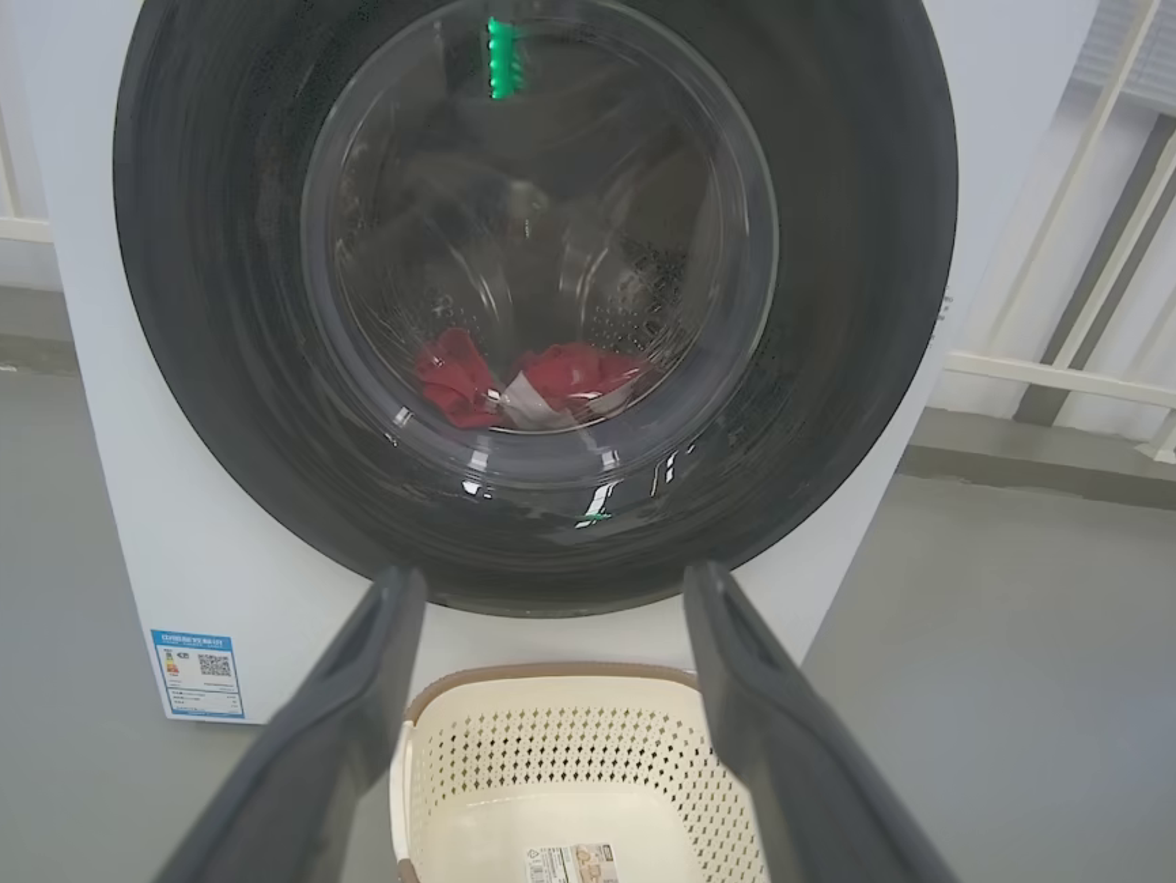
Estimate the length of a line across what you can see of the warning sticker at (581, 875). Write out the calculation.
Actual size ≈ 7.6 cm
Endpoints: (527, 880), (616, 872)
Apparent size = √((616 − 527)² + (880 − 872)²) = 89 px
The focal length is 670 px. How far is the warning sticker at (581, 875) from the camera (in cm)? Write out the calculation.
Distance from the camera = focal length × actual size ÷ apparent size = 670 × 7.6 ÷ 89 = 57.2 cm
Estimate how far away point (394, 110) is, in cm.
39.2
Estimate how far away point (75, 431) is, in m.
1.016
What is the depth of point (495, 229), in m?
0.480
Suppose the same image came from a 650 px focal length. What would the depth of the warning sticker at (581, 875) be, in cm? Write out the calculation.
Distance from the camera = focal length × actual size ÷ apparent size = 650 × 7.6 ÷ 89 = 55.5 cm
